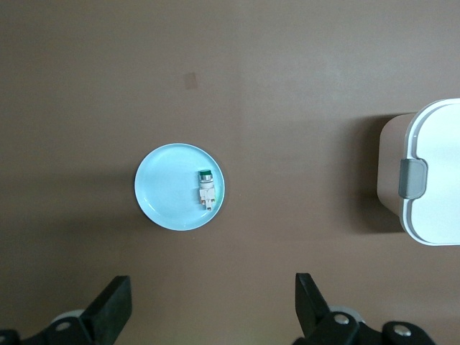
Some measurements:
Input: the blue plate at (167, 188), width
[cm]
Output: 18.5 cm or so.
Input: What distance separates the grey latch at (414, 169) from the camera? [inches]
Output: Roughly 17.0 in.
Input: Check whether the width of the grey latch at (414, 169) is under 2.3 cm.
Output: No.
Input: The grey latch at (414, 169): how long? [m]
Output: Approximately 0.063 m.
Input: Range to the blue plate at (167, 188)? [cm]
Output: Somewhere near 58.3 cm.
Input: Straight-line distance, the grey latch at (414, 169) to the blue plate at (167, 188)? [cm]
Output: It's about 44.9 cm.
